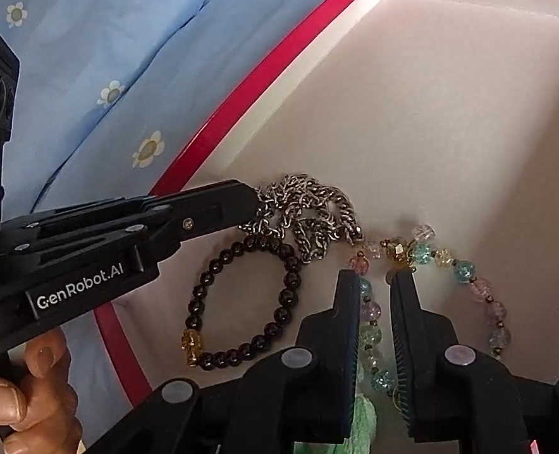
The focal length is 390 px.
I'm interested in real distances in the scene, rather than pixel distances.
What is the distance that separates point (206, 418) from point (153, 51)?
0.605 meters

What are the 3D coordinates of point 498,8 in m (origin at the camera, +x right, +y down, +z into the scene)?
(0.122, -0.127, 0.173)

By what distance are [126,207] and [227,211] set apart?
55mm

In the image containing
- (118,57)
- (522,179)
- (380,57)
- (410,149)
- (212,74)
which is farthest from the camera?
(118,57)

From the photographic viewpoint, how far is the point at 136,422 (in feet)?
0.220

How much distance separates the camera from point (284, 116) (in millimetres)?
230

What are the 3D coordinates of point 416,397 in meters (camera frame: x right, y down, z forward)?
(0.026, 0.036, 0.071)

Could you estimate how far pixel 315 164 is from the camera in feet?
0.638

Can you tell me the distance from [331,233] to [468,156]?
6.7 cm

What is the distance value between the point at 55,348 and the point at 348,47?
23.5 cm

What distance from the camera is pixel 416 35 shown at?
200 millimetres

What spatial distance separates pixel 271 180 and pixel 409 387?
148 mm

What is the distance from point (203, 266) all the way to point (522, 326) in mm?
155

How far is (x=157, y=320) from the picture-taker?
208 mm

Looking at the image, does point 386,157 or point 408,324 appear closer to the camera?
point 408,324

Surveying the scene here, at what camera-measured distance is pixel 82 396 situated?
0.839 feet

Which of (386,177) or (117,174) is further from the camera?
(117,174)

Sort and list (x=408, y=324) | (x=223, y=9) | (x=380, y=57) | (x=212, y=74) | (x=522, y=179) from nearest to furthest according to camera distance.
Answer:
1. (x=408, y=324)
2. (x=522, y=179)
3. (x=380, y=57)
4. (x=212, y=74)
5. (x=223, y=9)

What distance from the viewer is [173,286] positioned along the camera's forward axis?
21.2 cm

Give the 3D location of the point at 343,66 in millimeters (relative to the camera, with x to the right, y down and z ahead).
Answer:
(37, -98, 222)

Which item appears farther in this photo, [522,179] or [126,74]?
[126,74]

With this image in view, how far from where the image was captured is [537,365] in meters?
0.095

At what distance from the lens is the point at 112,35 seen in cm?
53.0
